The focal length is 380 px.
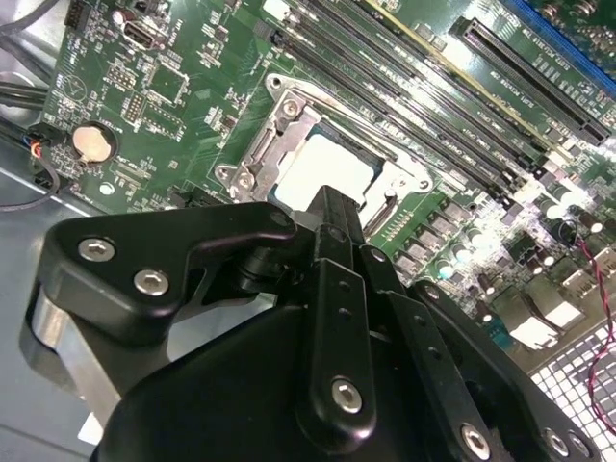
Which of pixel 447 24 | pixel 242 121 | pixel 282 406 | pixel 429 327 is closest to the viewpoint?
pixel 282 406

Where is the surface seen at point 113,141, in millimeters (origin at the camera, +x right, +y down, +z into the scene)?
(-104, -47, 205)

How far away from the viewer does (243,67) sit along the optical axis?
186 millimetres

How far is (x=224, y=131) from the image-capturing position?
202 mm

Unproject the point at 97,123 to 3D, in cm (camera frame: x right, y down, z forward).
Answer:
(-11.2, -5.6, 20.2)

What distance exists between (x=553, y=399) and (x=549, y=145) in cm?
13.8

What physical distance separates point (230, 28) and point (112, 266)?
0.147 meters

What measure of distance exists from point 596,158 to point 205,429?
0.754 feet

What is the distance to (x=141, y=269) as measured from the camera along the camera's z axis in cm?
7.4

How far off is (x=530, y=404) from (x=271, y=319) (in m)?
0.064

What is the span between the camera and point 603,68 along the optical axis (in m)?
0.172

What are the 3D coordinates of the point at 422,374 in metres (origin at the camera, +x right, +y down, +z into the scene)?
(0.024, 0.030, 0.078)

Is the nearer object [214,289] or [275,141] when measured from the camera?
[214,289]

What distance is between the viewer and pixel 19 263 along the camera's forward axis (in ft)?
0.584

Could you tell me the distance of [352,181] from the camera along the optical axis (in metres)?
0.203

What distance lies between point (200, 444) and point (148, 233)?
46 millimetres

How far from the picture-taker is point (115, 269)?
0.071 meters

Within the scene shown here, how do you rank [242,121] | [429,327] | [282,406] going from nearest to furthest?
1. [282,406]
2. [429,327]
3. [242,121]

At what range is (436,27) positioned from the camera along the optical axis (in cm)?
17.3

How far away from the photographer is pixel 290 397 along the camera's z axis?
0.223 ft

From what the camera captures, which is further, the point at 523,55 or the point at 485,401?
the point at 523,55

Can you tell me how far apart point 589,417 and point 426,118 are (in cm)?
17.0

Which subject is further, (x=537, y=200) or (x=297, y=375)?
(x=537, y=200)
